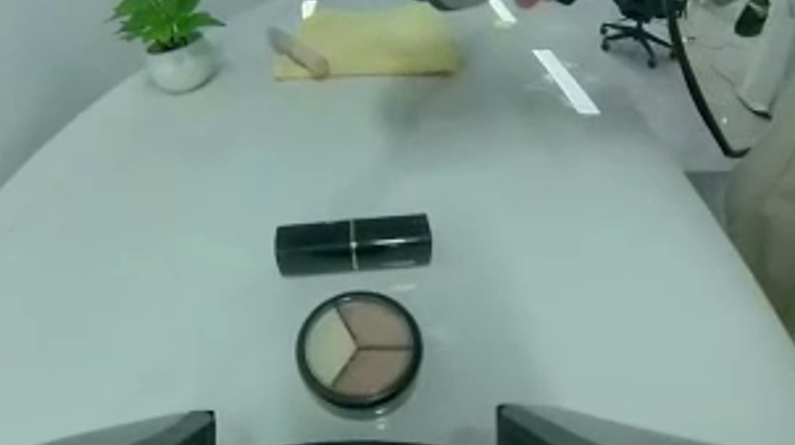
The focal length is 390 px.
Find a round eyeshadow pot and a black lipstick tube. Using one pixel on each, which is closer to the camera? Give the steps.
Round eyeshadow pot: at (361, 351), depth ≈ 14.9 cm
Black lipstick tube: at (354, 246), depth ≈ 18.0 cm
Comparison: 14.9 < 18.0
Answer: round eyeshadow pot
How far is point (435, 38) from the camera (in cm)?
34.9
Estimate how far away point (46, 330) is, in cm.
17.8
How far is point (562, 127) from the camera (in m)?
0.26
